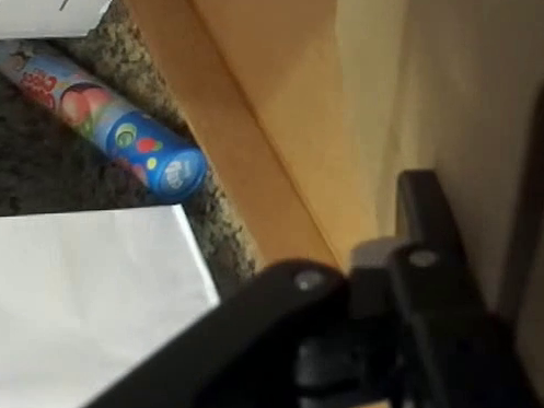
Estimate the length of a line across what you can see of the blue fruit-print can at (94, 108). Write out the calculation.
True span ~ 3.3 cm
Opposite edges: (77, 132), (111, 87)
Span in the image = sqrt((111 - 77)**2 + (132 - 87)**2) = 56 px
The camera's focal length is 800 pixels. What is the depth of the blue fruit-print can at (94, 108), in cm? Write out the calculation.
Depth = focal length * true span / span in the image = 800 * 3.3 / 56 = 47.1 cm
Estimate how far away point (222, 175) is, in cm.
44.7
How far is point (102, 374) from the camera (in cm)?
35.8
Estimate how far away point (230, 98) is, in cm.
44.0
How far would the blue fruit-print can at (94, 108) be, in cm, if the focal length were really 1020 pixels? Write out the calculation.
Depth = focal length * true span / span in the image = 1020 * 3.3 / 56 = 60.1 cm
